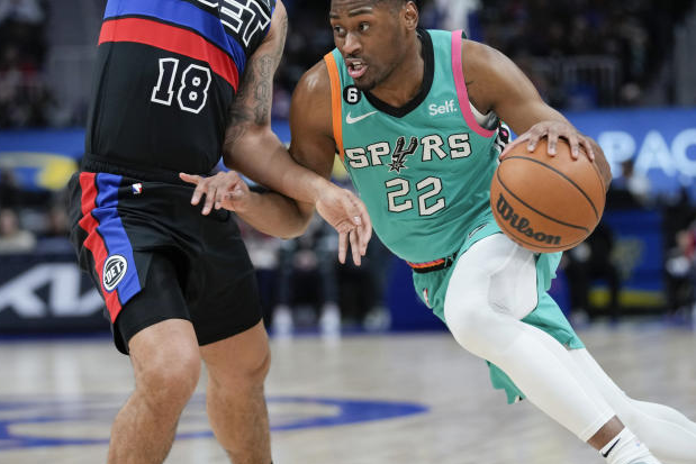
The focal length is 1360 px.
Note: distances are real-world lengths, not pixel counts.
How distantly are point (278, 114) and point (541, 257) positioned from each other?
1405 centimetres

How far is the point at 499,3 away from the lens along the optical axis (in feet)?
68.6

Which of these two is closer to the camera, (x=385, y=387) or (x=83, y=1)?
(x=385, y=387)

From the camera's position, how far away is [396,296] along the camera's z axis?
49.2 ft

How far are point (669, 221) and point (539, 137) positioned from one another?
1140 centimetres

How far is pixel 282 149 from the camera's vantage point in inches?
175

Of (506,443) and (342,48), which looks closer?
(342,48)

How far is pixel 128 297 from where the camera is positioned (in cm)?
404

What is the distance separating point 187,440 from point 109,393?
8.34ft

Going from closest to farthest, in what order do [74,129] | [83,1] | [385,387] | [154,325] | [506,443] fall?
1. [154,325]
2. [506,443]
3. [385,387]
4. [74,129]
5. [83,1]

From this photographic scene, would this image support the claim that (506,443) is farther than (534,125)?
Yes

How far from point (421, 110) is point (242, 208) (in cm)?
67

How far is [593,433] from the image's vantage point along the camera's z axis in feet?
13.3

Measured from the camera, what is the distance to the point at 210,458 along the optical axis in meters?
6.77

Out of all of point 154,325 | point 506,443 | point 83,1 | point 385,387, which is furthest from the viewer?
point 83,1

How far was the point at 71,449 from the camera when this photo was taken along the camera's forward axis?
721 cm

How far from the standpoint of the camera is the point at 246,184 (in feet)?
14.0

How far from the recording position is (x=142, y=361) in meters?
3.96

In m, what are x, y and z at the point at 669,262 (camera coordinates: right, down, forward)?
(3.57, 0.34, 15.03)

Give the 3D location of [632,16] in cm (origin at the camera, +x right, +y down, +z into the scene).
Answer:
(414, -314, 1960)

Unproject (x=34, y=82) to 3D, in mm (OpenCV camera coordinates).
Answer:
(-4429, -2113, 19220)

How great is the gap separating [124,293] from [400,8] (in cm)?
124

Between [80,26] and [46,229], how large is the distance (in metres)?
6.83
